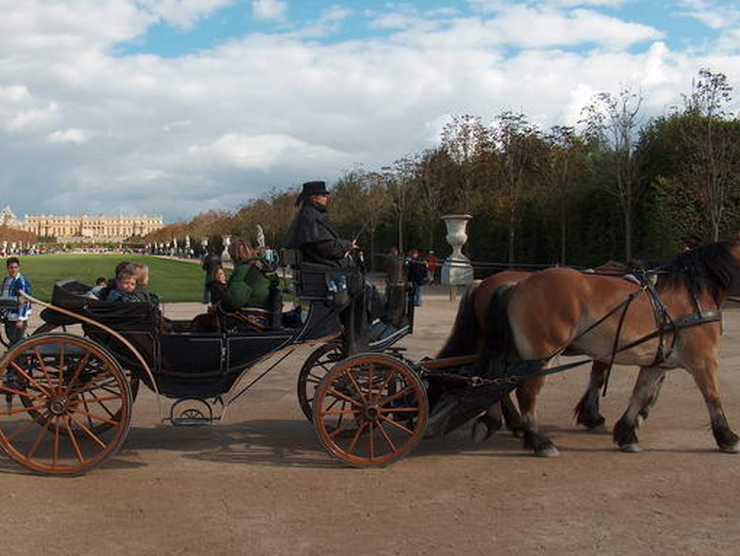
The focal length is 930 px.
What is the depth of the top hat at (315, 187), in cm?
793.3
